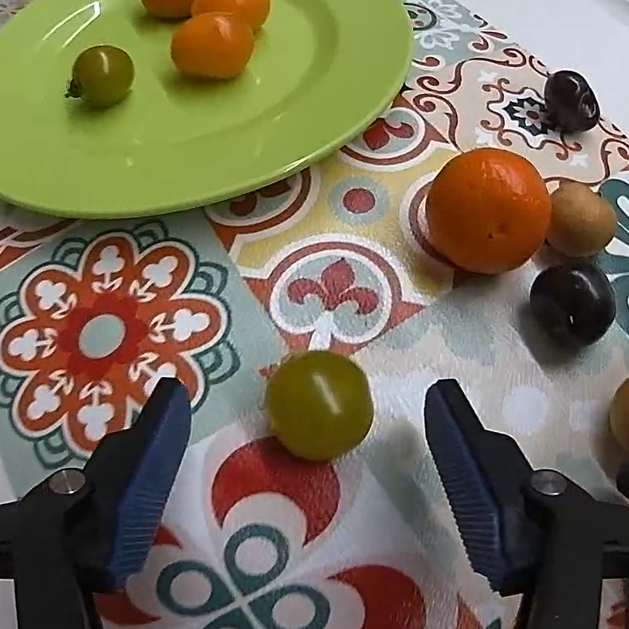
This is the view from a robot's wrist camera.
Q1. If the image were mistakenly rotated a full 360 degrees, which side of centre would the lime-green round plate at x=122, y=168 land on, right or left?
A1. Left

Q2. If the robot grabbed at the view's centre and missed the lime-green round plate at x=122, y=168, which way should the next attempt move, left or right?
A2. Left

